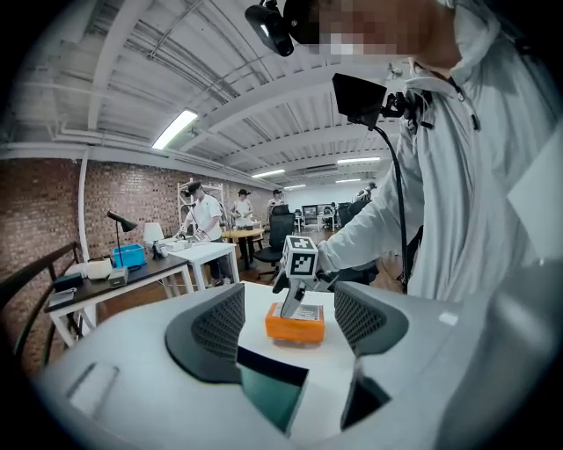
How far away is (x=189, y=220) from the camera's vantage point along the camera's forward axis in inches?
64.79

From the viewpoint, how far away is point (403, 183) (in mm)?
178

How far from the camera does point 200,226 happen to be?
5.255 ft

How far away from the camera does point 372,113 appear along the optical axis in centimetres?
17.7

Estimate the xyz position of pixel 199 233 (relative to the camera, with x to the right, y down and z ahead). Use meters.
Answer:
(-1.092, 0.122, 1.573)

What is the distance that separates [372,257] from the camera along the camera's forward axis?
26.9 centimetres

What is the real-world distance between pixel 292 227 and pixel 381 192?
184.0cm

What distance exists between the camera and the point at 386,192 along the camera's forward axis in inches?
8.91

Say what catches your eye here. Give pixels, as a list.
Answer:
- pack [295,323]
- box [268,391]

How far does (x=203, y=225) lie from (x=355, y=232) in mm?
1771

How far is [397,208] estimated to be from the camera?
20.1 centimetres

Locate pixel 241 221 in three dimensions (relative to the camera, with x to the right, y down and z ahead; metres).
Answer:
(-0.844, -0.063, 2.657)

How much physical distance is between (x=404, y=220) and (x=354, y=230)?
110 millimetres

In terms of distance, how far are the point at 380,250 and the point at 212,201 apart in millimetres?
1715

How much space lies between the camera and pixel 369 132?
2280 mm
